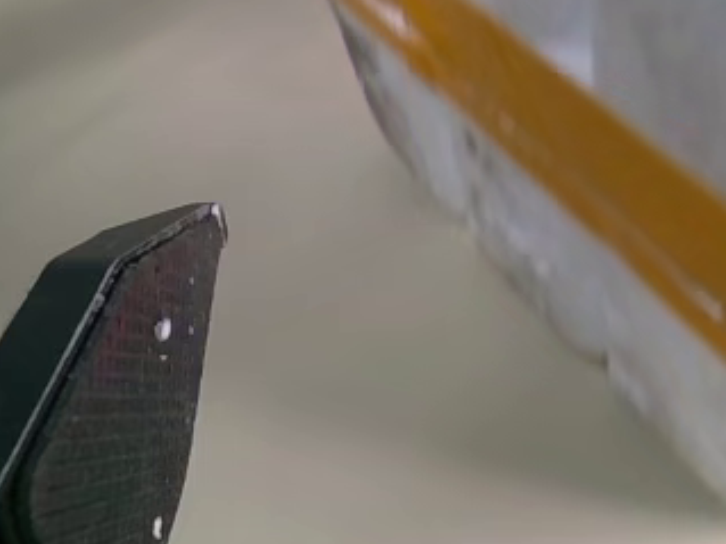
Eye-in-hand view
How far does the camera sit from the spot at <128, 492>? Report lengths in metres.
It's about 0.077m away.
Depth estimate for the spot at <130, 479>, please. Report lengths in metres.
The spot at <130, 479> sits about 0.077m away.
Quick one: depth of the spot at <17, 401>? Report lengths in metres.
0.065m from the camera.
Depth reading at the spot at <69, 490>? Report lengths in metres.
It's roughly 0.066m from the lens.
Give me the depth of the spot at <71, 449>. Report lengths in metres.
0.067m or so.
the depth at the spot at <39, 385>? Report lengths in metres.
It's roughly 0.066m from the lens.
